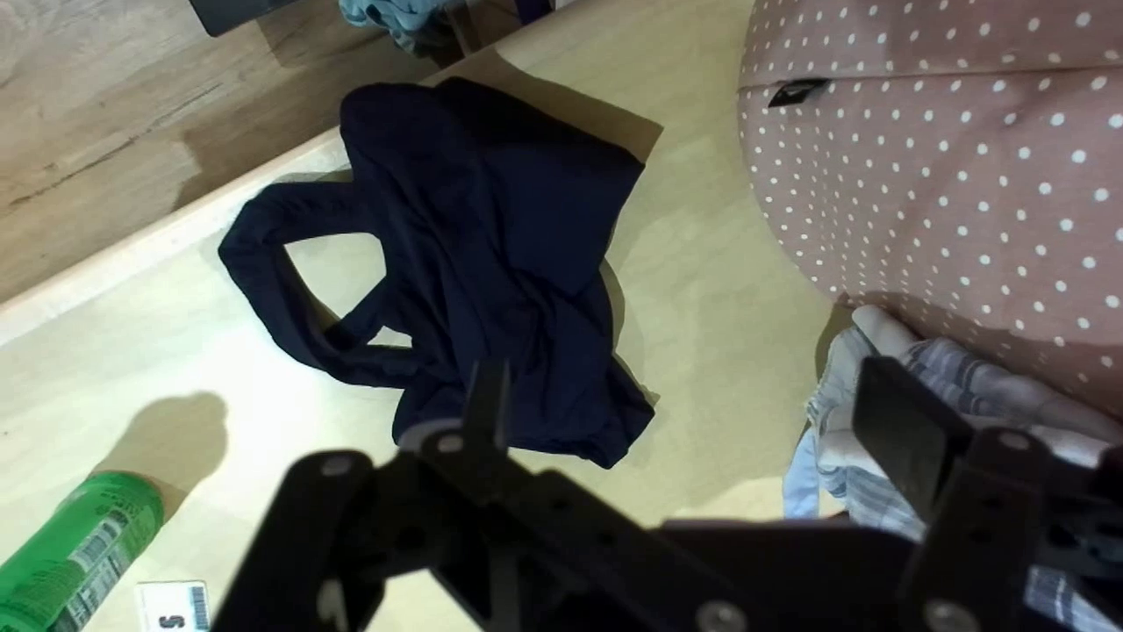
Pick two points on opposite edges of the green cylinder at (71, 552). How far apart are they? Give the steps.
Real span ~ 5.9 cm
Endpoints: (40, 528), (113, 586)
Span in pixels = sqrt((113 - 40)**2 + (586 - 528)**2) = 93 px
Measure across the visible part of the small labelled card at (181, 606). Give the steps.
Real span ~ 5.7 cm
Endpoints: (136, 606), (208, 606)
Span in pixels = 208 - 136 = 72 px
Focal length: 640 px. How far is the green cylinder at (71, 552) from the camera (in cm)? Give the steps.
Distance from the camera = focal length * real span / span in pixels = 640 * 5.9 / 93 = 40.6 cm
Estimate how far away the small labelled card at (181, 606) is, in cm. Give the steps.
Distance from the camera = focal length * real span / span in pixels = 640 * 5.7 / 72 = 50.7 cm
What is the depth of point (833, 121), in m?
0.358
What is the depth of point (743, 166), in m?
0.485
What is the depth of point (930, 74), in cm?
29.4
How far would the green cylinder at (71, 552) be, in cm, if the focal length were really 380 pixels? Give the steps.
Distance from the camera = focal length * real span / span in pixels = 380 * 5.9 / 93 = 24.1 cm
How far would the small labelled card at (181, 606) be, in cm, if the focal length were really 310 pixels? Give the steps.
Distance from the camera = focal length * real span / span in pixels = 310 * 5.7 / 72 = 24.5 cm
